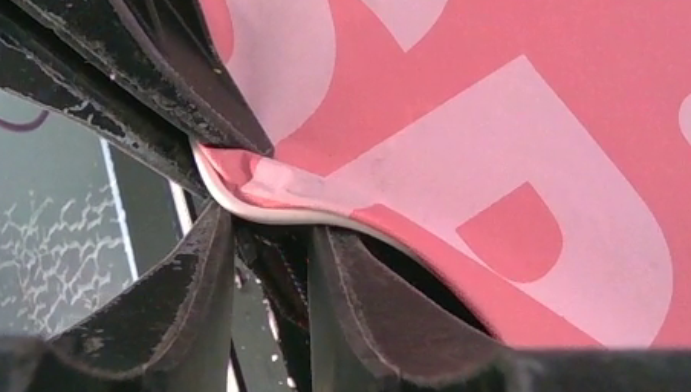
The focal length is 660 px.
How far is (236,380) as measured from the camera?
1.372ft

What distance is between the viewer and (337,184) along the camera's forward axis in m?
0.157

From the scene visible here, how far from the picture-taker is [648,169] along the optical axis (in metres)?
0.176

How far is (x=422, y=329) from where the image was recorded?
80mm

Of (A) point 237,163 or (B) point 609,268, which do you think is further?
(B) point 609,268

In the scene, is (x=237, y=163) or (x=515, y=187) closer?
(x=237, y=163)

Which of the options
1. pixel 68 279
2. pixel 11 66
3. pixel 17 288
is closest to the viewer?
pixel 11 66

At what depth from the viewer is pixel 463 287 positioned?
151 mm

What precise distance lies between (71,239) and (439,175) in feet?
1.530

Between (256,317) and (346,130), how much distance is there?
26.4 centimetres

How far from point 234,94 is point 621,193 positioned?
0.327 feet

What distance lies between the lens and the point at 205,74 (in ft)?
0.479

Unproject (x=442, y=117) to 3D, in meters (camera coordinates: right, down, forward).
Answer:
(0.025, -0.021, 0.173)

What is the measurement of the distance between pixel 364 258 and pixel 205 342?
1.56 inches

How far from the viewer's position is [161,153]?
14.0 cm

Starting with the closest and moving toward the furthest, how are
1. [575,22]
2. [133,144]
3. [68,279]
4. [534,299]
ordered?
[133,144] < [534,299] < [575,22] < [68,279]

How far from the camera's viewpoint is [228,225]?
0.124 meters

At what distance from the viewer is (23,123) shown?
62.4 centimetres

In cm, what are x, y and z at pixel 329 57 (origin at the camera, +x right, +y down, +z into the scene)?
(-0.4, -3.6, 17.0)

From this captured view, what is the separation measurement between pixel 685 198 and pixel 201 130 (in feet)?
0.401

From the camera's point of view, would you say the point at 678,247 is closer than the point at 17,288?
Yes

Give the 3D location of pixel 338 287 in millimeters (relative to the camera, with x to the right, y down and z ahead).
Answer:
(-1, 13, 96)

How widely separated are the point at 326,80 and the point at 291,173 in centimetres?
3.2
